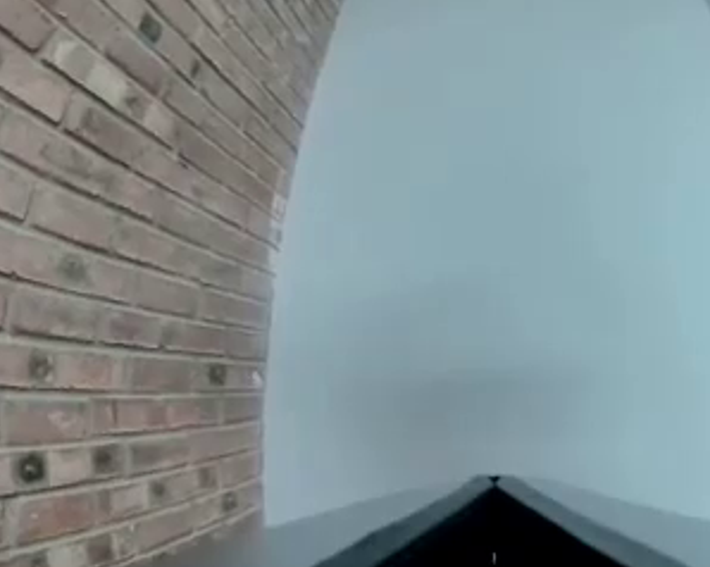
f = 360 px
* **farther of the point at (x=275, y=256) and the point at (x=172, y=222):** The point at (x=275, y=256)
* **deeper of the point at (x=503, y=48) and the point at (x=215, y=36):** The point at (x=503, y=48)
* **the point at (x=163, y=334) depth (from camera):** 56.8 cm
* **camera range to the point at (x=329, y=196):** 80.5 cm
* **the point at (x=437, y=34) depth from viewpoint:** 81.2 cm
